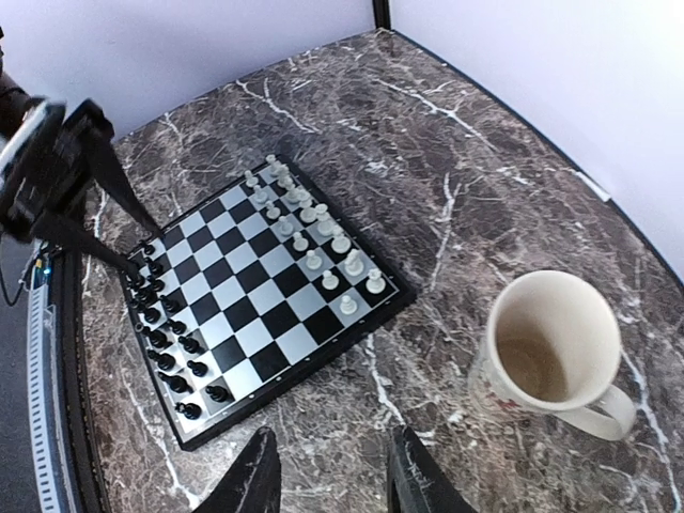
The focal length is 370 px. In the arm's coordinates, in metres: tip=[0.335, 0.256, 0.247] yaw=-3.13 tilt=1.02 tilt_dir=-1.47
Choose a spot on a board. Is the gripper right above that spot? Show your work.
Board: at (260, 312)
Where the gripper would land: (373, 459)
Offset right in the image ~ -0.109 m
Offset up in the image ~ 0.147 m
Image right, in the arm's axes = (cos(yaw), sin(yaw)) = (cos(-3.13), sin(-3.13)) = (-1.000, -0.012)
Image up, in the arm's axes = (-sin(yaw), cos(yaw)) = (0.012, -1.000)
Move = offset right * image right + offset up * image up = -0.109 * (-1.000, -0.012) + 0.147 * (0.012, -1.000) = (0.111, -0.146) m
New position = tip + move = (0.335, 0.256) + (0.111, -0.146) = (0.446, 0.110) m
Distance to move = sqrt(0.111**2 + (-0.146)**2) = 0.183 m
Lined up (within 0.02 m)? 0.183 >= 0.02, so no
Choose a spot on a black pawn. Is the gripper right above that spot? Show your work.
Black pawn: at (165, 360)
Where the gripper would land: (373, 459)
Offset right in the image ~ -0.211 m
Offset up in the image ~ 0.091 m
Image right, in the arm's axes = (cos(yaw), sin(yaw)) = (cos(-3.13), sin(-3.13)) = (-1.000, -0.012)
Image up, in the arm's axes = (-sin(yaw), cos(yaw)) = (0.012, -1.000)
Move = offset right * image right + offset up * image up = -0.211 * (-1.000, -0.012) + 0.091 * (0.012, -1.000) = (0.212, -0.088) m
New position = tip + move = (0.335, 0.256) + (0.212, -0.088) = (0.547, 0.168) m
Distance to move = sqrt(0.212**2 + (-0.088)**2) = 0.230 m
Lined up (within 0.02 m)? 0.230 >= 0.02, so no
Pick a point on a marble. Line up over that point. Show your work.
Marble: at (468, 202)
Where the gripper would land: (373, 459)
Offset right in the image ~ 0.132 m
Offset up in the image ~ 0.277 m
Image right, in the arm's axes = (cos(yaw), sin(yaw)) = (cos(-3.13), sin(-3.13)) = (-1.000, -0.012)
Image up, in the arm's axes = (-sin(yaw), cos(yaw)) = (0.012, -1.000)
Move = offset right * image right + offset up * image up = 0.132 * (-1.000, -0.012) + 0.277 * (0.012, -1.000) = (-0.129, -0.279) m
New position = tip + move = (0.335, 0.256) + (-0.129, -0.279) = (0.206, -0.023) m
Distance to move = sqrt((-0.129)**2 + (-0.279)**2) = 0.307 m
Lined up already (within 0.02 m)? 0.307 >= 0.02, so no
